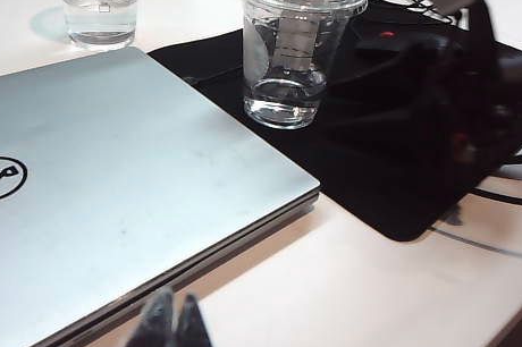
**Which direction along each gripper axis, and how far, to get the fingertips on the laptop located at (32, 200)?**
left: 10.0 cm, down: 10.5 cm, forward: 16.0 cm

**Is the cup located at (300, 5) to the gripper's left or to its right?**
right

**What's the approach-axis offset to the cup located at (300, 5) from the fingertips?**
roughly 25.7 cm

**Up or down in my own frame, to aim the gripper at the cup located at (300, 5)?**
down

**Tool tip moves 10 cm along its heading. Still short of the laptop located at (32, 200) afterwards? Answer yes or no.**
yes

